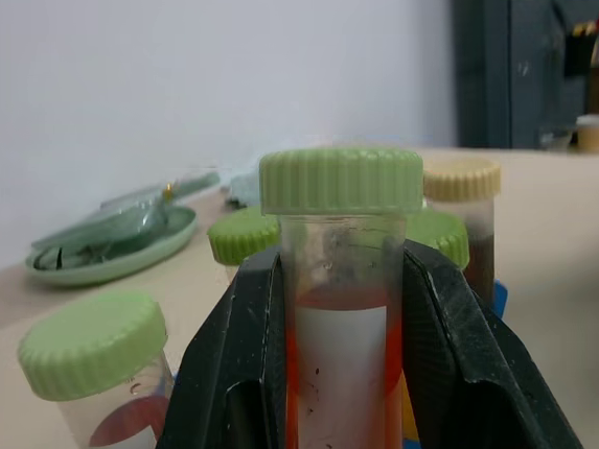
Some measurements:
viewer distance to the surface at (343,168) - 7.0 cm
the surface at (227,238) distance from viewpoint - 15.5 cm
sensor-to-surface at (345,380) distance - 8.0 cm
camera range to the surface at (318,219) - 7.5 cm
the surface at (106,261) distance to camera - 45.1 cm
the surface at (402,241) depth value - 8.3 cm
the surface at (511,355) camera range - 6.0 cm
